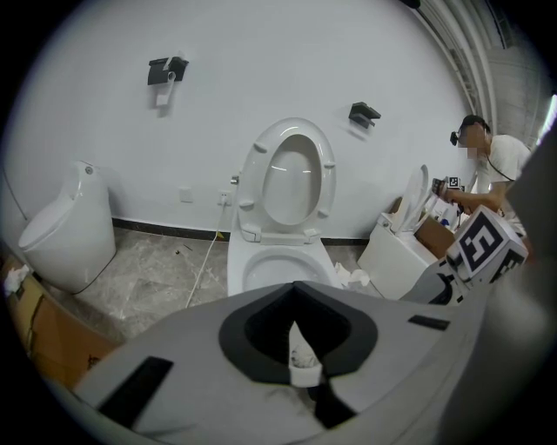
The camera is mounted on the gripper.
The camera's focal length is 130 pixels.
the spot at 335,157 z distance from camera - 76.4 centimeters
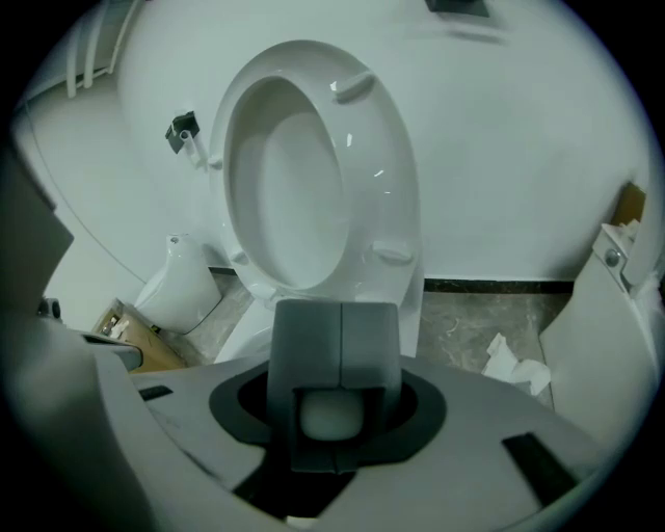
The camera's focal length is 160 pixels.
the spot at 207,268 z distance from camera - 97.1 centimeters
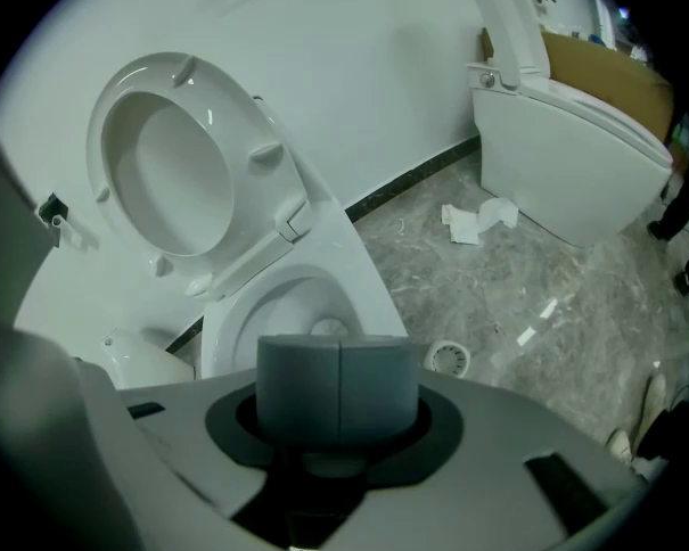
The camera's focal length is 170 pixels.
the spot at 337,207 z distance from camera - 28.6 centimeters
